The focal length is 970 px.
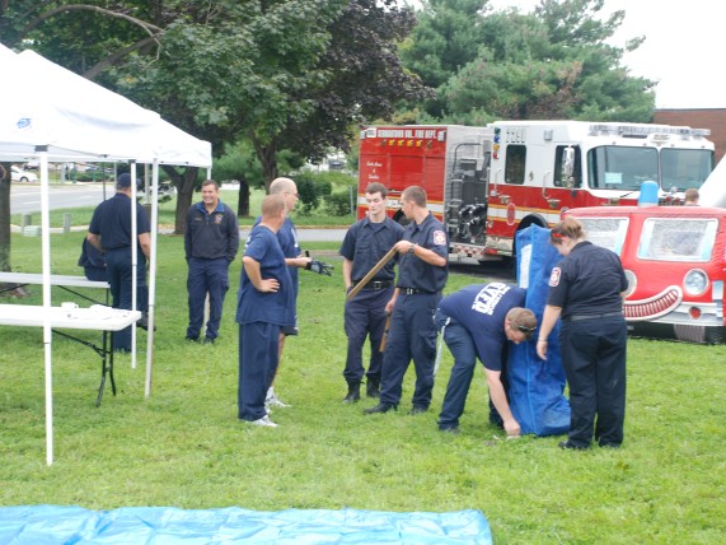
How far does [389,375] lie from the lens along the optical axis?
316 inches

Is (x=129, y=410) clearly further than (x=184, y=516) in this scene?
Yes

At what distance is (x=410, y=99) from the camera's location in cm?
2344

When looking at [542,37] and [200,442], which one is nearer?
[200,442]

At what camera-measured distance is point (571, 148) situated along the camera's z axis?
1687cm

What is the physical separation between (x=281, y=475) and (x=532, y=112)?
28.5 metres

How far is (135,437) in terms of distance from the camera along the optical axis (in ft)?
23.2

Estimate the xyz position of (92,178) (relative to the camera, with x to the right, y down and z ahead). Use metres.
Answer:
(-18.36, -6.34, 65.91)

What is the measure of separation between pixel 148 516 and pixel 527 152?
13846mm

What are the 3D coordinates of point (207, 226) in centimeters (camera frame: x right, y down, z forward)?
(-173, -52, 1084)

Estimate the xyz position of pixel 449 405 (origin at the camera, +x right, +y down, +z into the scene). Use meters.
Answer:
(0.65, 1.00, 7.29)

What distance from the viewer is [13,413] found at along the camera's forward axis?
7732mm

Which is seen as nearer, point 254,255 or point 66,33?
point 254,255

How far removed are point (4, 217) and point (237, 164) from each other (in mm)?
23400

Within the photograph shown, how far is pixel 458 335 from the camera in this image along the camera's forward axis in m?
7.25

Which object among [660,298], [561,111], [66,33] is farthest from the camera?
[561,111]

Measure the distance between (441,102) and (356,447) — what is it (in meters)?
30.4

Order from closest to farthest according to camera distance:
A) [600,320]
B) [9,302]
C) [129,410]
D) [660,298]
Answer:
[600,320]
[129,410]
[660,298]
[9,302]

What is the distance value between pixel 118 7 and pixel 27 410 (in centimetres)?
1015

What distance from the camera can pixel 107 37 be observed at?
54.5 feet

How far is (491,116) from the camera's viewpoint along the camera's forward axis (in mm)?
33241

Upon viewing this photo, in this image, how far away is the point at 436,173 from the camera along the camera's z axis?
19544mm

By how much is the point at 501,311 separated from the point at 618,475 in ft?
4.79
